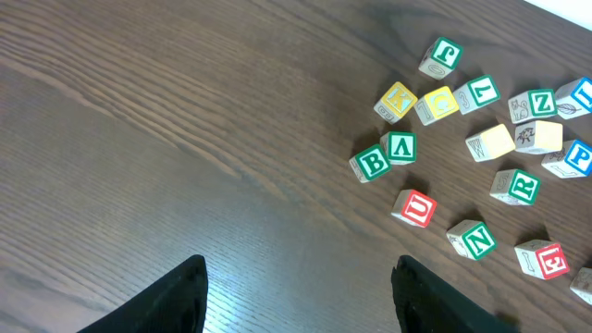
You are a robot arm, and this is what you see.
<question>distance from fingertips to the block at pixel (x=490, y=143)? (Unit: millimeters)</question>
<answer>309mm</answer>
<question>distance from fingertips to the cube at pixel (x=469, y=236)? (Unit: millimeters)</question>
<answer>277mm</answer>
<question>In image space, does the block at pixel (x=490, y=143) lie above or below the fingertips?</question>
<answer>above</answer>
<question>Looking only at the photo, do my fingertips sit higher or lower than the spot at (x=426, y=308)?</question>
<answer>higher</answer>
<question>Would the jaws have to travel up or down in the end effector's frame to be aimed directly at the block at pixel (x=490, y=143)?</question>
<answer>down</answer>
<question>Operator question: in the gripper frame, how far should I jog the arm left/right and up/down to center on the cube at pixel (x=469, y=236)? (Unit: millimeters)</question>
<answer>176mm to the right / 126mm down</answer>
